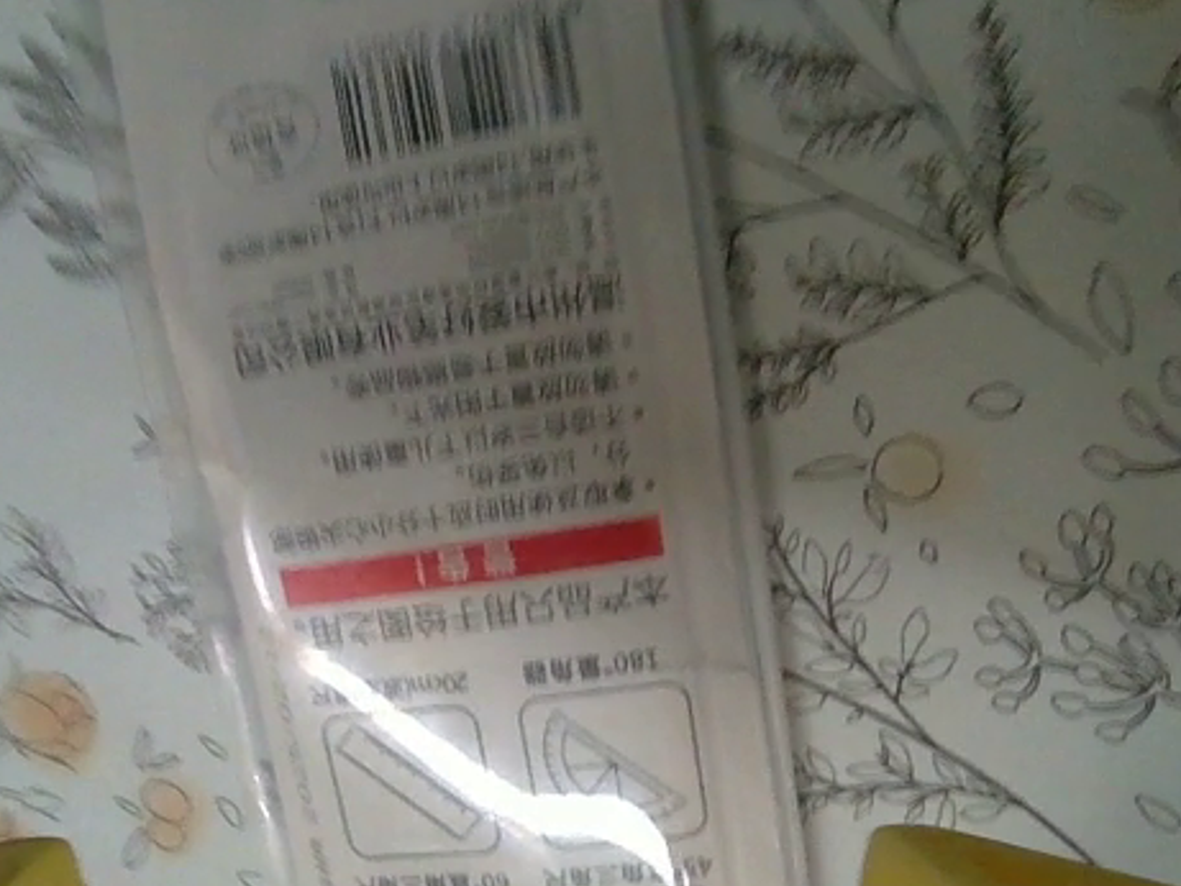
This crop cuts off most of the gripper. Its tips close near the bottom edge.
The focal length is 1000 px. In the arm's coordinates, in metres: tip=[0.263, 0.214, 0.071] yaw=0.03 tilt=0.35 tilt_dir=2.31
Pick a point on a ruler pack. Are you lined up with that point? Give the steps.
Ruler pack: at (454, 398)
Where the gripper would land: (559, 666)
Offset right in the picture: about -0.016 m
Offset up in the picture: about 0.040 m
Picture right, in the arm's axes = (cos(yaw), sin(yaw)) = (cos(0.03), sin(0.03)) = (1.000, 0.030)
Picture up, in the arm's axes = (-sin(yaw), cos(yaw)) = (-0.030, 1.000)
Move = offset right * picture right + offset up * picture up = -0.016 * (1.000, 0.030) + 0.040 * (-0.030, 1.000) = (-0.017, 0.040) m
Goal = tip + move = (0.263, 0.214) + (-0.017, 0.040) = (0.246, 0.254) m
Length of the move = sqrt((-0.017)^2 + 0.040^2) = 0.043 m
Lined up (within 0.02 m)? 0.043 >= 0.02, so no
